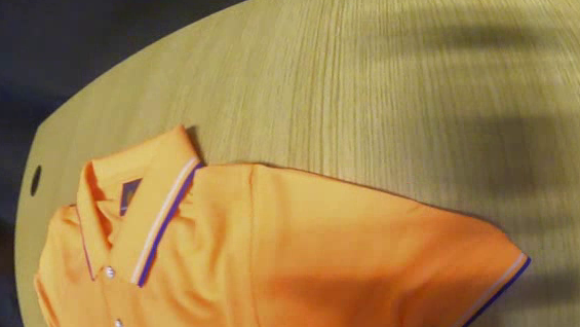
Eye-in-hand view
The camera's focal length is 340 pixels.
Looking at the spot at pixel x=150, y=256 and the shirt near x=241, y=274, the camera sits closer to the shirt near x=241, y=274.
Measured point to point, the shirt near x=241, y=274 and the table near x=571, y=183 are 0.179 m apart.
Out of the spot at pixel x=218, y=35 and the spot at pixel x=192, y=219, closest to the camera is the spot at pixel x=192, y=219.
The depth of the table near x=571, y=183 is 0.111 m.
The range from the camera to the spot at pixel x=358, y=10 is 0.216 m.
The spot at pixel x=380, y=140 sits 0.166 m from the camera.
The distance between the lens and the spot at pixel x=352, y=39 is 0.205 m.
